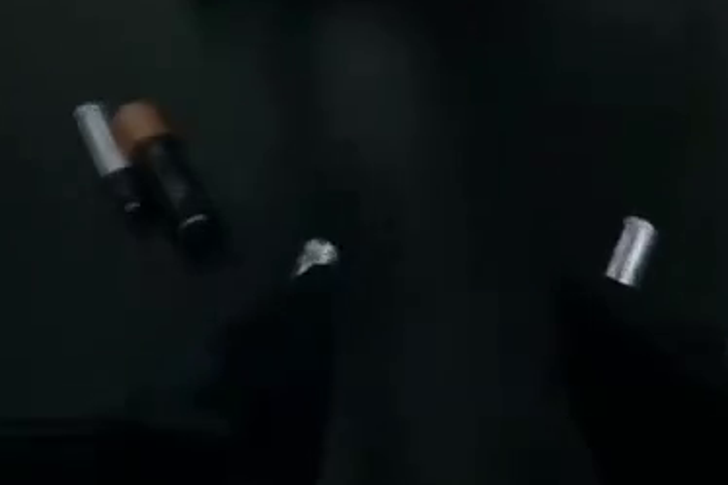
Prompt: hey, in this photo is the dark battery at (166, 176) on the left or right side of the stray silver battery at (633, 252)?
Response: Left.

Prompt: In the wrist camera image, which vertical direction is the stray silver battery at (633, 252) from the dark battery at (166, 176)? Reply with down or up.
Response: Down.

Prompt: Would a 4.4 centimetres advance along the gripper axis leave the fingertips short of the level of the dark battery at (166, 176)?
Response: Yep.

